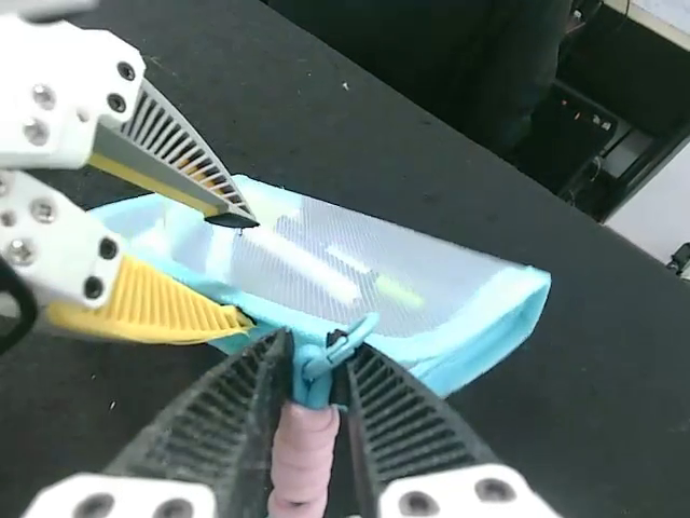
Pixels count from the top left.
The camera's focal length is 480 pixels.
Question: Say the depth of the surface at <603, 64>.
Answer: 144.9 cm.

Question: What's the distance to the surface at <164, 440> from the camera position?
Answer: 8.2 cm.

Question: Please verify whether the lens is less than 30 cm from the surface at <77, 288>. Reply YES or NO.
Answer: YES.

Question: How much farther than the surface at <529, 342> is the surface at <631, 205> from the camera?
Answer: 117.8 cm.

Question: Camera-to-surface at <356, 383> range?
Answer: 10.4 cm.

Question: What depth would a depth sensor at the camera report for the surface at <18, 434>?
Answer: 20.9 cm.

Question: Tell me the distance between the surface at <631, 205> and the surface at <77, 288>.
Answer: 167.9 cm.

